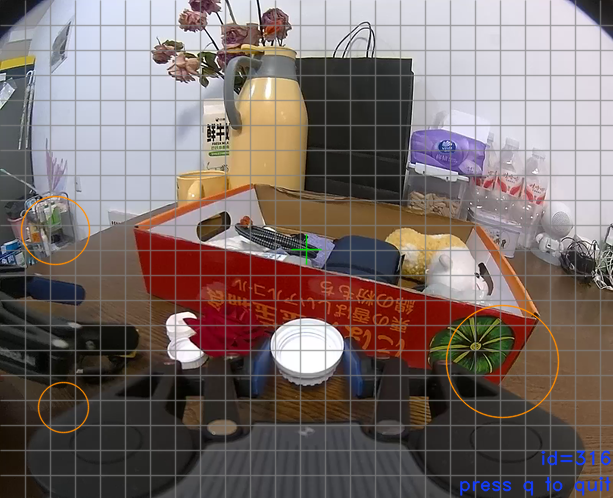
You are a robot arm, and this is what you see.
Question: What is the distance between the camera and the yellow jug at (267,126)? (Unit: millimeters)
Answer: That's 404 mm.

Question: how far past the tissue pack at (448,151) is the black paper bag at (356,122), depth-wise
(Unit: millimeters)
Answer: I'd say 73 mm.

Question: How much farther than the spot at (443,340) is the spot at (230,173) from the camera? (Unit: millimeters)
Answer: It's 302 mm deeper.

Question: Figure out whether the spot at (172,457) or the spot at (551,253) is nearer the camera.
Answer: That would be the spot at (172,457).

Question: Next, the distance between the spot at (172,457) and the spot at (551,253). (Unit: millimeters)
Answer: The distance is about 697 mm.

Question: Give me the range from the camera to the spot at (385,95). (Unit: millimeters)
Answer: The spot at (385,95) sits about 425 mm away.

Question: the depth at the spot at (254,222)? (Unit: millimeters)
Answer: It's about 407 mm away.

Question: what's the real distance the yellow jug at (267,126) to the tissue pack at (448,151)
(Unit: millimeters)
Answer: Best guess: 301 mm.

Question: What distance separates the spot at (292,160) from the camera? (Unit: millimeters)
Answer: I'd estimate 449 mm.

